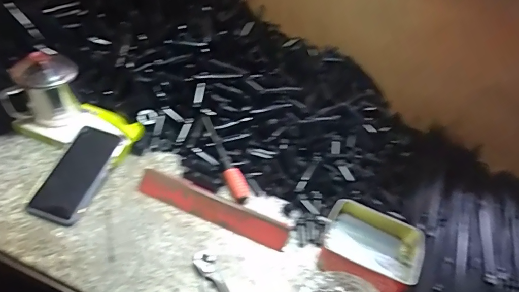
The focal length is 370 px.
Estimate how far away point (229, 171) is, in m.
0.579
